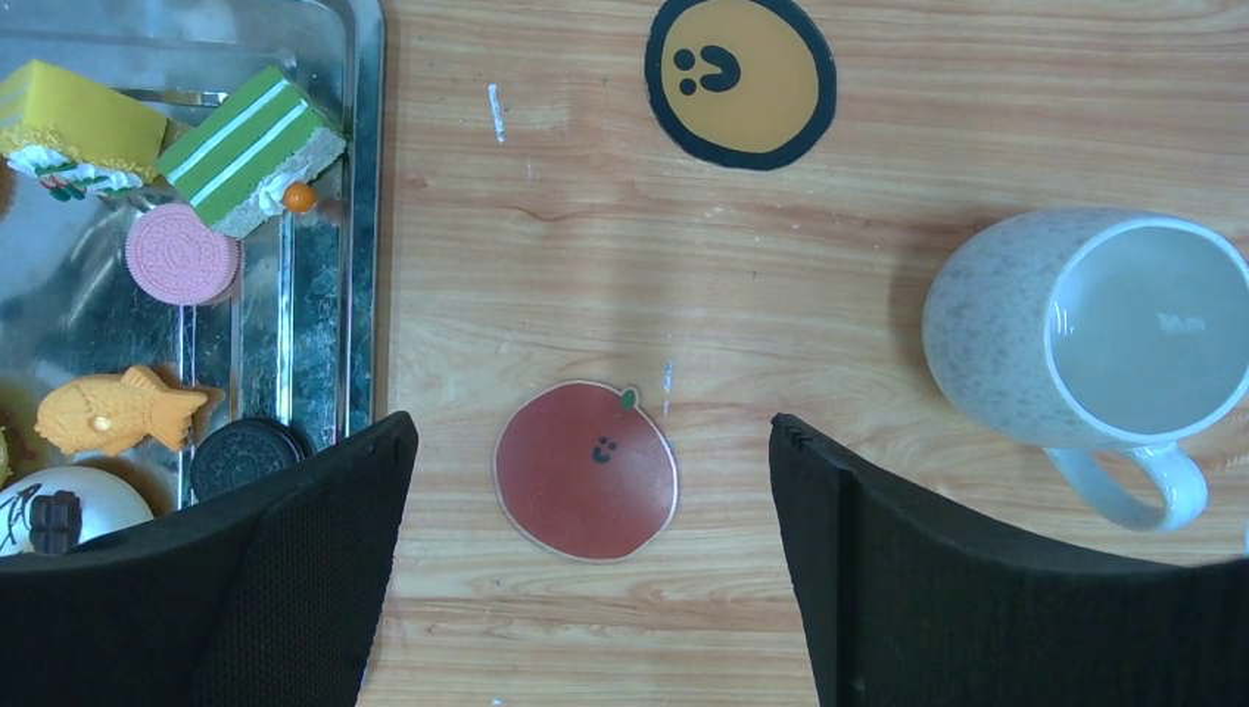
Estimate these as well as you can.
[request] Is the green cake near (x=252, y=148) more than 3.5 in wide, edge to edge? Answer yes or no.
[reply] no
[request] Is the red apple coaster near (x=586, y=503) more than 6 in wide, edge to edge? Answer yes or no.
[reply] no
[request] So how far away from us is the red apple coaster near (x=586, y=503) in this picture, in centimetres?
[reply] About 29.6 cm.
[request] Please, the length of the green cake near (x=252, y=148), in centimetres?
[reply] I'd put the green cake near (x=252, y=148) at 6.5 cm.
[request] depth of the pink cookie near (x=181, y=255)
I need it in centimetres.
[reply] Roughly 27.5 cm from the viewpoint.
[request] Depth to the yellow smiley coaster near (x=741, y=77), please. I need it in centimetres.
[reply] Somewhere near 28.8 cm.
